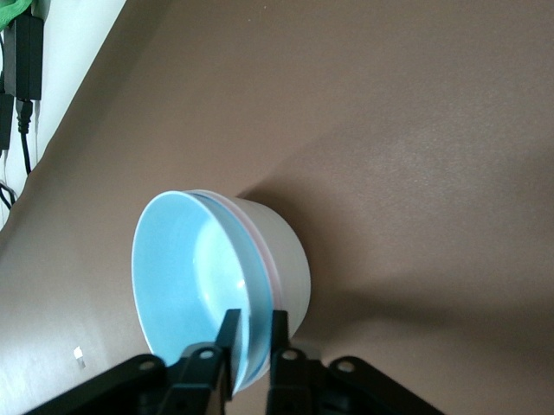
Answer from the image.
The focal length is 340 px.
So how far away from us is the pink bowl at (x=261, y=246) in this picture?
From where the picture was taken, the pink bowl at (x=261, y=246) is about 17.0 cm away.

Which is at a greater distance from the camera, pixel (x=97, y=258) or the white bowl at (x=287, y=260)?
Of pixel (x=97, y=258) and the white bowl at (x=287, y=260), the one farther from the camera is pixel (x=97, y=258).

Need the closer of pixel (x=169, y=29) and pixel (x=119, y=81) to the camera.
Of pixel (x=169, y=29) and pixel (x=119, y=81), the one in front from the camera's view is pixel (x=169, y=29).

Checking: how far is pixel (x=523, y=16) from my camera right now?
Relative to the camera, pixel (x=523, y=16) sits at a depth of 13.6 cm.

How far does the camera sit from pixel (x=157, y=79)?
Seen from the camera, pixel (x=157, y=79) lies at a depth of 29.6 cm.

